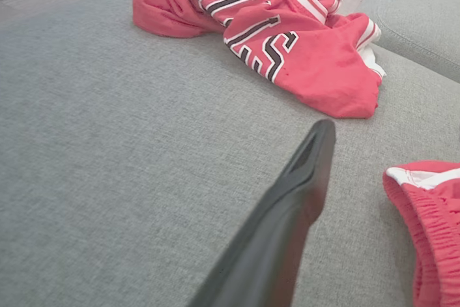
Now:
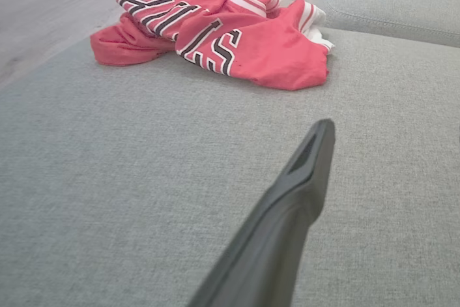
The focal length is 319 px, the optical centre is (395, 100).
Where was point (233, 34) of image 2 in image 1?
[289, 36]
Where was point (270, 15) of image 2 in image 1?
[328, 23]
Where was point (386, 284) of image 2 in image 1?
out of view
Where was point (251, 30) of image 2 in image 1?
[307, 36]
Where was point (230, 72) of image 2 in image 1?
[276, 79]
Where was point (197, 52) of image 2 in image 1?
[245, 46]
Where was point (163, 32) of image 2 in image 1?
[215, 13]
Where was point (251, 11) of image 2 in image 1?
[312, 14]
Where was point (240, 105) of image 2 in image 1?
[277, 122]
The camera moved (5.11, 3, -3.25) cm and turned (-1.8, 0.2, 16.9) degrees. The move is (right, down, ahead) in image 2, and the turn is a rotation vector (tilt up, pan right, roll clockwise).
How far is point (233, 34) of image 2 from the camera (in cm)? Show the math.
Same point in image 1: (289, 36)
Lens distortion: small
Corrected for the turn = (289, 36) rotated by (1.8, -0.2, -16.9) degrees = (272, 60)
Disparity in x = 272 − 233 = 39 px
Pixels from centre = 272 − 395 = -123 px
Depth = (focal length × move right − pixels from centre × move ahead) ÷ disparity = (319 × 5.11 − (-123) × (-3.25)) ÷ 39 = (1630.09 − 399.75) ÷ 39 = 1230.34 ÷ 39 = 31.5 cm
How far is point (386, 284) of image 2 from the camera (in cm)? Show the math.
Same point in image 1: out of view, so can't triangulate
Depth ≈ 18.4 cm
